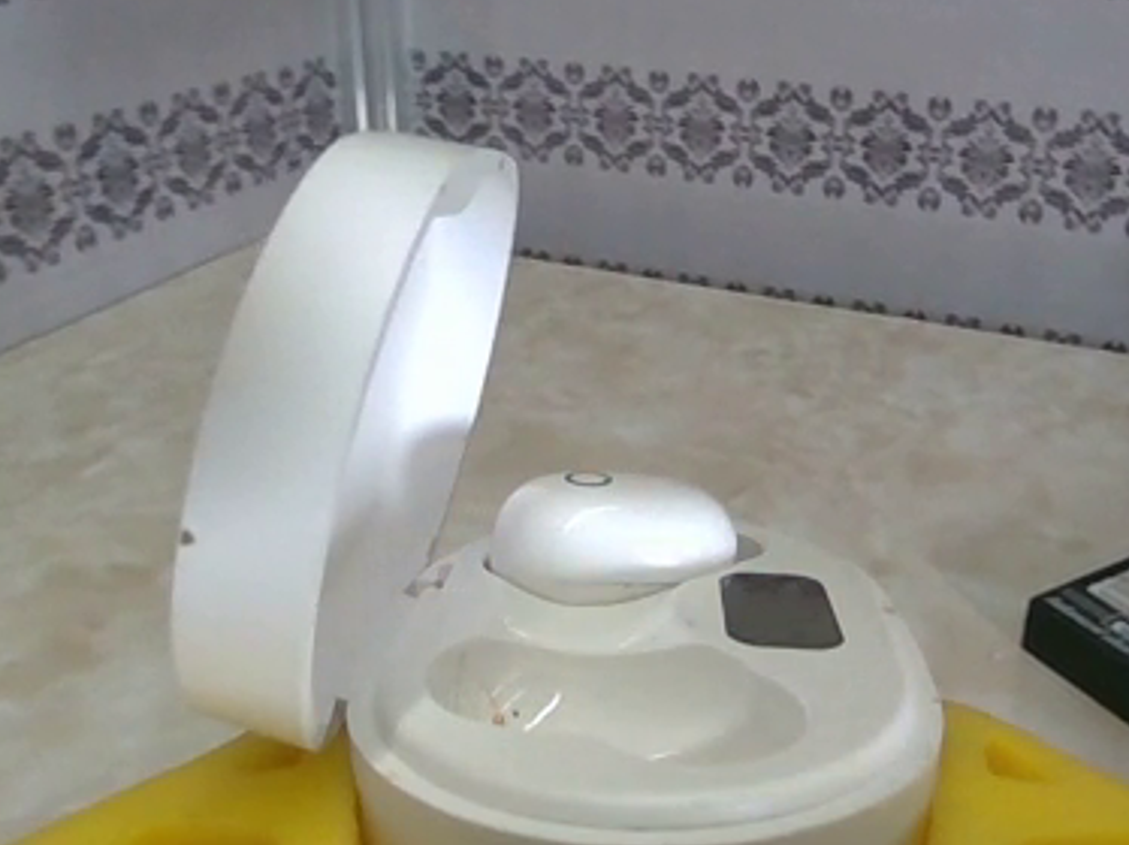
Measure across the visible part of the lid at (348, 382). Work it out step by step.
Actual span ≈ 3.5 cm
Endpoints: (241, 721), (426, 140)
Span in the image = √((426 − 241)² + (721 − 140)²) = 610 px
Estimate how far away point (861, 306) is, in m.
0.76
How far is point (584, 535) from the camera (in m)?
0.09
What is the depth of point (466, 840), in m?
0.07
